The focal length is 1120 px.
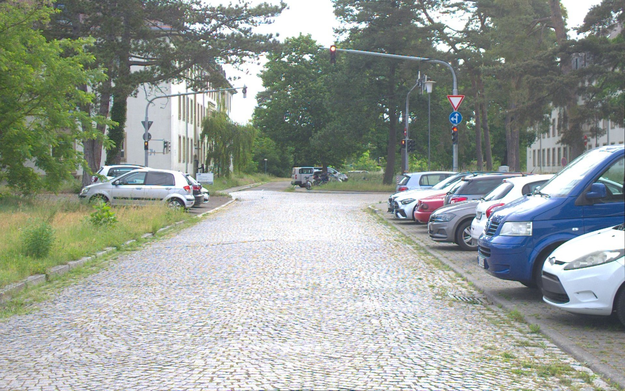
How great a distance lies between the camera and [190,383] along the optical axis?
813 cm

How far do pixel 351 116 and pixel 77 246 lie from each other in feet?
199

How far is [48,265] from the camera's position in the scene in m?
16.2

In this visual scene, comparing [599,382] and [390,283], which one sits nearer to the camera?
[599,382]

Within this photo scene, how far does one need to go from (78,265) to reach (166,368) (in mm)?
9166

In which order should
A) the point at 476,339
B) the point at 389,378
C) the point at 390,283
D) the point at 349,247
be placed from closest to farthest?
the point at 389,378
the point at 476,339
the point at 390,283
the point at 349,247

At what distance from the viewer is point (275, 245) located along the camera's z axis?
21.8m

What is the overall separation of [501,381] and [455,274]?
9.16 metres

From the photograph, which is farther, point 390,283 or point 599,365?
point 390,283

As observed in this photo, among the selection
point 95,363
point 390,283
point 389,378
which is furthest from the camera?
point 390,283

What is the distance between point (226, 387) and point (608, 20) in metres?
33.1

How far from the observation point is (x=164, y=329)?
10.7 m

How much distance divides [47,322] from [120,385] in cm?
378

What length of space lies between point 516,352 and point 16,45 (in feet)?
94.6

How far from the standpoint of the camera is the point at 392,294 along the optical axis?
46.3 ft

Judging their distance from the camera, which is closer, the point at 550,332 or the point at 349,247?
the point at 550,332

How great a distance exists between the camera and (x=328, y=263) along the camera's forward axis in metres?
18.4

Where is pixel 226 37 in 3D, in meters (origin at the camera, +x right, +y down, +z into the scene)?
(-4.25, -7.73, 56.38)

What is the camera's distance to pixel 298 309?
12444mm

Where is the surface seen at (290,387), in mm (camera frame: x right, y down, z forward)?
(-143, 1370, 7839)

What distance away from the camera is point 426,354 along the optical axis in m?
9.72

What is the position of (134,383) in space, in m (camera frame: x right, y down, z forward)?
(-1.26, 1.37, 8.03)

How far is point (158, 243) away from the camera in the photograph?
78.2ft
